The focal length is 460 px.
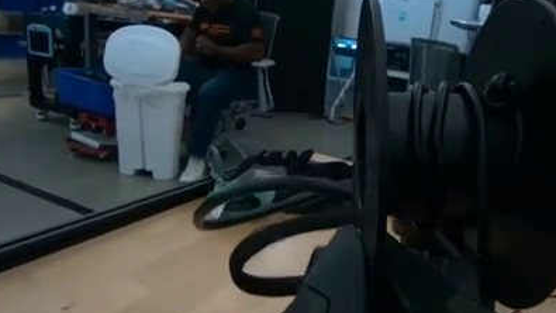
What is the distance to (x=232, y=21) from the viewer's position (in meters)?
2.824

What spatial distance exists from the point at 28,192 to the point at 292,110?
1945 millimetres

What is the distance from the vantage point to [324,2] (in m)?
3.793

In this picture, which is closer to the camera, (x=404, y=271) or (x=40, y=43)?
(x=404, y=271)

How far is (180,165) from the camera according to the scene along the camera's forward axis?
302.6 centimetres

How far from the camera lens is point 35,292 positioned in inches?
16.27

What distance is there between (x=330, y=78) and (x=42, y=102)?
91.11 inches

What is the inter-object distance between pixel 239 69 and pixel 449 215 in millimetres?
2917

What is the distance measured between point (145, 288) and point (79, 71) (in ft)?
10.743

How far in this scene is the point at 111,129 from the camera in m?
3.246

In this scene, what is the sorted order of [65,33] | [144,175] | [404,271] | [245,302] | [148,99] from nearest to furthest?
[404,271] < [245,302] < [148,99] < [144,175] < [65,33]

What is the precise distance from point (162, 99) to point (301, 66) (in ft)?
4.467

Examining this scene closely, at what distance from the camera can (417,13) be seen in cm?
359.1

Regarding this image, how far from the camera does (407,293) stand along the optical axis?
0.234 feet

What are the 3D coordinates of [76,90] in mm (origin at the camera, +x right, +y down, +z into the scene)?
(-1383, -451, 3370)

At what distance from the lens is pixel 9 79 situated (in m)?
4.566

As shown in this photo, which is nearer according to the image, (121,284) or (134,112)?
(121,284)

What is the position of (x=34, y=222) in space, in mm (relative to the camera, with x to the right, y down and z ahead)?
(-1154, 317, 2316)

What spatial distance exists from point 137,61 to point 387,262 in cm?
279.2

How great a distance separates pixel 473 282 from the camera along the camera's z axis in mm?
111

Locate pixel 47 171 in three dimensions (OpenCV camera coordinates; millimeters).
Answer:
(-1427, 97, 3028)

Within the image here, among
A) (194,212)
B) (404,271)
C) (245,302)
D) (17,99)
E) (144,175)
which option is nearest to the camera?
(404,271)

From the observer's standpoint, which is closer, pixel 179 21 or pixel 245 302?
pixel 245 302
